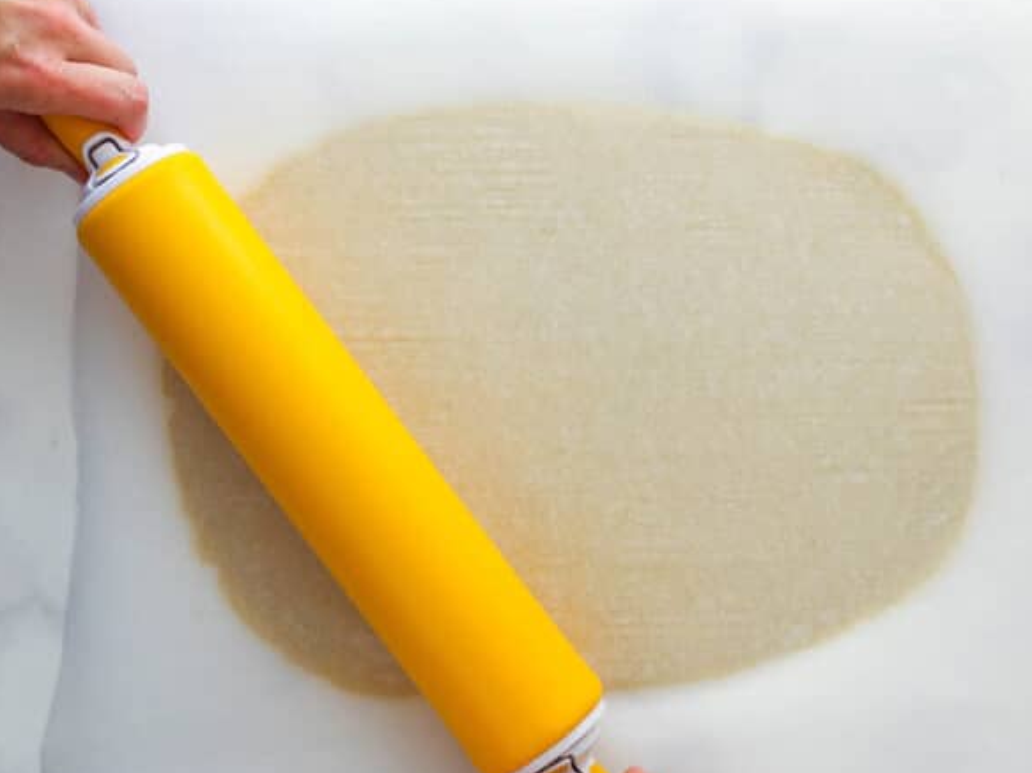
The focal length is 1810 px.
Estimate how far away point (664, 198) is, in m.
0.68
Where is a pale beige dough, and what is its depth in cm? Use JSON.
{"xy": [620, 381], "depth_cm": 67.8}
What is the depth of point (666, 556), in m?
0.68
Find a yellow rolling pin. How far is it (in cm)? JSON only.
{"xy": [344, 467], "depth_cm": 62.5}
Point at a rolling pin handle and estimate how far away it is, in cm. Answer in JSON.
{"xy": [87, 140], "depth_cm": 64.5}
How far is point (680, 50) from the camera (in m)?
0.69
